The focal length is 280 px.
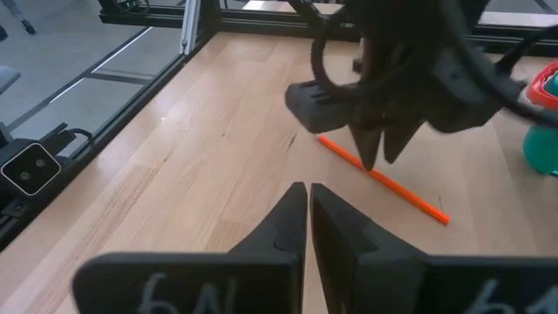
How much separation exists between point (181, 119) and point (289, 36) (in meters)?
0.301

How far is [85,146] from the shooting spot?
14.00 inches

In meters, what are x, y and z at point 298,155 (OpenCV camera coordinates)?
(0.023, -0.001, 0.334)

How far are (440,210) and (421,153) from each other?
0.079 meters

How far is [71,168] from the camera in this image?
0.325 metres

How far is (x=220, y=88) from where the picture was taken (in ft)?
1.460

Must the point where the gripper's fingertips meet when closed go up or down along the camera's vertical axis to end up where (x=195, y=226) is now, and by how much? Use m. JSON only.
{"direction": "down", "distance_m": 0.048}

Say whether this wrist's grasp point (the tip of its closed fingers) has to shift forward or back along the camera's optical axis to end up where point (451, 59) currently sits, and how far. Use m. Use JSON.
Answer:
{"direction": "forward", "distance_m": 0.068}

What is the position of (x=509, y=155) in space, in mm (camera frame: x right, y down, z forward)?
(260, -1, 318)

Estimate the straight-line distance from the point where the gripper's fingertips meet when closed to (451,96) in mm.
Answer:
135

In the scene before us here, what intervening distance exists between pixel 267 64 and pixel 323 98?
1.036 feet

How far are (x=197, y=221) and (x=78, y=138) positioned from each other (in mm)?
213

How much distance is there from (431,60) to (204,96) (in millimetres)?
326

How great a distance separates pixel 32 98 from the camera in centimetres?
199.7

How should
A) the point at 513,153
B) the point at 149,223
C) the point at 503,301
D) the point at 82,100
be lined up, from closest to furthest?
the point at 503,301
the point at 149,223
the point at 513,153
the point at 82,100

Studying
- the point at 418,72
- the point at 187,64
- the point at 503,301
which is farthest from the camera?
the point at 187,64

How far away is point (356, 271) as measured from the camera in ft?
0.200

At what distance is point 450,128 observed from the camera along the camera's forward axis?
194mm

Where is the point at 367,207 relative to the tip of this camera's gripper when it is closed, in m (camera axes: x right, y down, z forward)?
(0.076, 0.031, 0.170)

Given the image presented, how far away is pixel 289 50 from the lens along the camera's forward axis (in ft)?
1.724

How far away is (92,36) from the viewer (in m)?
2.748

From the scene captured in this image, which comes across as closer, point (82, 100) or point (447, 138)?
point (447, 138)

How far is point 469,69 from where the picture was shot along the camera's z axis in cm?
16.9

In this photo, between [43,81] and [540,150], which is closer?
[540,150]

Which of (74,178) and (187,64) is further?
(187,64)

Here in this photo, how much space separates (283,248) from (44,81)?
2847mm

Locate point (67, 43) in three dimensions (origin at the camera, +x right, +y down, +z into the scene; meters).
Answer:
(-2.001, -1.074, 2.657)
